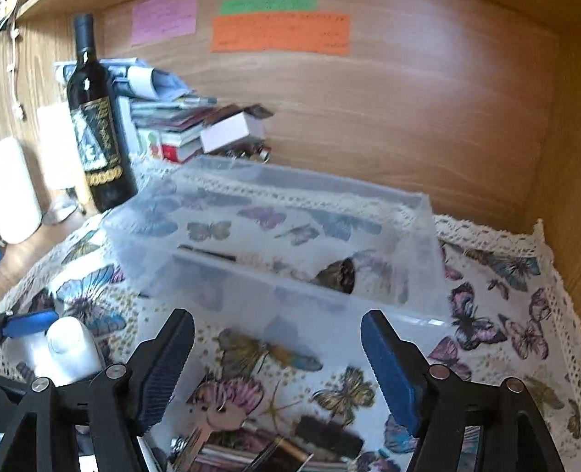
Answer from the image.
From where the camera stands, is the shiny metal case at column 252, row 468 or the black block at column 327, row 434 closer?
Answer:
The shiny metal case
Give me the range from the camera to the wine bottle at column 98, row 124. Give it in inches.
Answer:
10.9 inches
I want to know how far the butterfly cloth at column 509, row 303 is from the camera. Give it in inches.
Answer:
9.2 inches
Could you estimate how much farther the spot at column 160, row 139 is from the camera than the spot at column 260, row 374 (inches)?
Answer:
6.6 inches
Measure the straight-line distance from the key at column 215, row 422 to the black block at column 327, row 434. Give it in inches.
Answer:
2.8 inches
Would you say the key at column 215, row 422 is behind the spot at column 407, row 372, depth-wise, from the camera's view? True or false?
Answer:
True
